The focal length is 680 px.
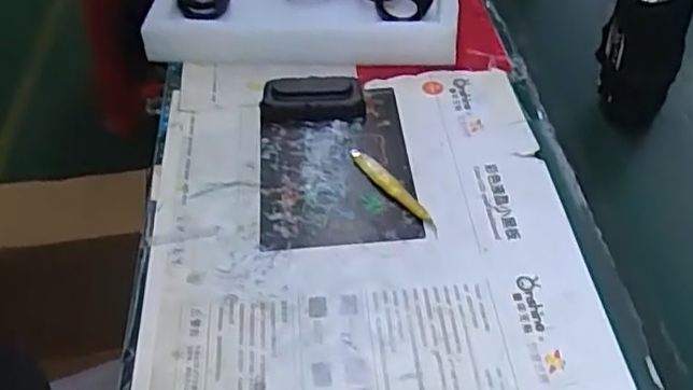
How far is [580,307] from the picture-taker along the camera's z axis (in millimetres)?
532

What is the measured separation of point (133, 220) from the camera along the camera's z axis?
127.2 centimetres

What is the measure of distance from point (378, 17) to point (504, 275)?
354mm

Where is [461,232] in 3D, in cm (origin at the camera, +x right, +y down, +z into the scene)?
(10.1, 3.3, 59.7)

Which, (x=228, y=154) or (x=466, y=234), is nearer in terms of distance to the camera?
(x=466, y=234)

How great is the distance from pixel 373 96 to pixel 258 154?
0.478 ft

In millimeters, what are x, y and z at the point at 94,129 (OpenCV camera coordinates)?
(-652, -168, 1748)

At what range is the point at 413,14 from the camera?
0.786m

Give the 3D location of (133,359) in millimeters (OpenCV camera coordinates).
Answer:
(-164, 127, 522)

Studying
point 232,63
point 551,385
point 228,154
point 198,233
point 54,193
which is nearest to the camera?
point 551,385

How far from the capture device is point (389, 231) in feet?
1.980

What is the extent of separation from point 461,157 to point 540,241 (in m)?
0.130

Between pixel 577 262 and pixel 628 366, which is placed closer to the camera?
pixel 628 366

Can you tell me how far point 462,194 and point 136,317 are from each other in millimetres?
309

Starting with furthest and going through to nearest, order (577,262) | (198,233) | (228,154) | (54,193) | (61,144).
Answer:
(61,144) > (54,193) > (228,154) > (198,233) > (577,262)

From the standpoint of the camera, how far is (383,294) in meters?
0.558

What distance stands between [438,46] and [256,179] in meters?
0.281

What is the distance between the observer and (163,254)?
0.593 meters

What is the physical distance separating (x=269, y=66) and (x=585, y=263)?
41.0 centimetres

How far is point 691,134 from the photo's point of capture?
70.8 centimetres

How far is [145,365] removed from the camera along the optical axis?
0.518 m

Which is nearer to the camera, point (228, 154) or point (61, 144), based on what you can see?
point (228, 154)

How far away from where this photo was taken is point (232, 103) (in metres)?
0.746
